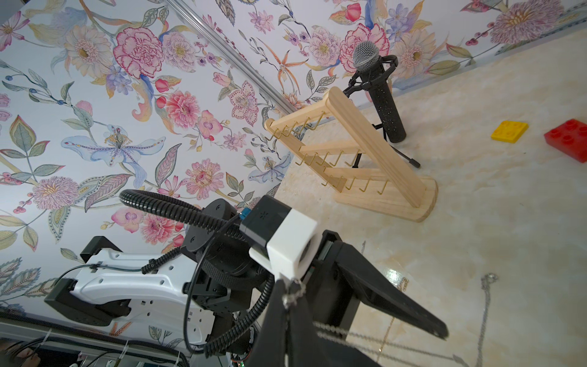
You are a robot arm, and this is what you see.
Tell me which of the surface at <527, 165> and the surface at <377, 67> is more distant from the lens.
Answer:
surface at <377, 67>
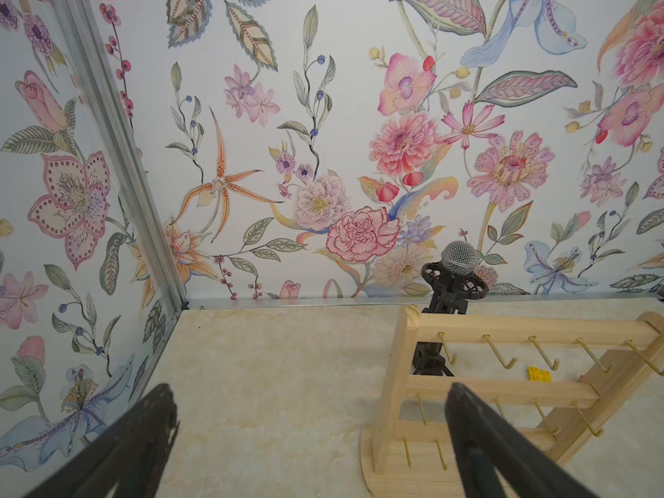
Tell me which of the surface at <544, 284> and the surface at <374, 452> is more distant from the lens.
Answer:
surface at <544, 284>
